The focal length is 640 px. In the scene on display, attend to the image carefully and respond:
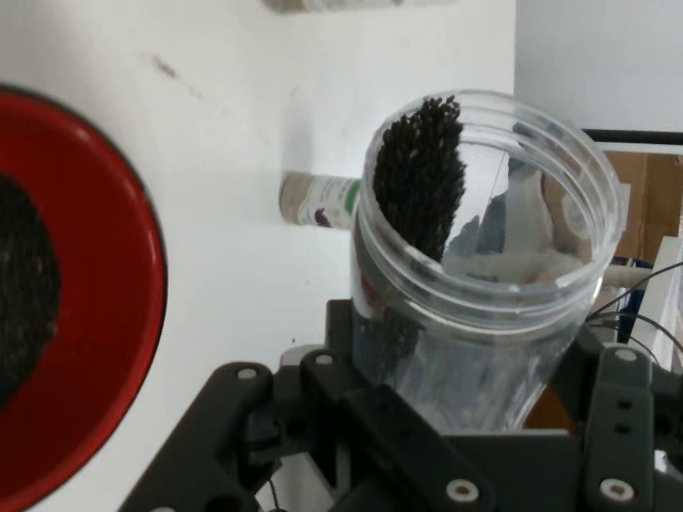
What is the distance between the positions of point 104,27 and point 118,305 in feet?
0.447

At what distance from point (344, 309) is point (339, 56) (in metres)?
0.349

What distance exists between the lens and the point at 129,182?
267 millimetres

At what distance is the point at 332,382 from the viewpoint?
0.435 ft

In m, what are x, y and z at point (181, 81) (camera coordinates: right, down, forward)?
(-0.089, -0.097, 0.361)

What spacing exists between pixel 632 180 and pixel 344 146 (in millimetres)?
923

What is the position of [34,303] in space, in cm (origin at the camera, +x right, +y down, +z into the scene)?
(-13.3, 2.1, 28.3)

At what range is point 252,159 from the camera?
1.378 ft

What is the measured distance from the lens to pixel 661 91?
1076 mm

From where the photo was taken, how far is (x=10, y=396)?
0.912ft

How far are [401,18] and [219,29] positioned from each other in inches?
8.97

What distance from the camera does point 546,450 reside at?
0.373 ft

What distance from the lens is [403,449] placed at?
10.2cm

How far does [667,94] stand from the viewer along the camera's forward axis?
107.4 centimetres

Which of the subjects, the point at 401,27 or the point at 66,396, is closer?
the point at 66,396

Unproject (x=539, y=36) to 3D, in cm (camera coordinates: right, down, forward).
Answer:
(33.2, -37.0, 109.8)

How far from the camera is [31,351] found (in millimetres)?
285

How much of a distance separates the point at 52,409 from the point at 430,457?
8.84 inches

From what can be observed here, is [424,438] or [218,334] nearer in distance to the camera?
[424,438]

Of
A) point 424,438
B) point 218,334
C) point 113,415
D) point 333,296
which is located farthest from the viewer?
point 333,296

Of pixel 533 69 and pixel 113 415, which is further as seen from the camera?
pixel 533 69

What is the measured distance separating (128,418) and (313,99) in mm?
249

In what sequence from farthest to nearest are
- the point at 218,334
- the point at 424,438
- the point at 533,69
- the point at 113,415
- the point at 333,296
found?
the point at 533,69 > the point at 333,296 > the point at 218,334 > the point at 113,415 > the point at 424,438
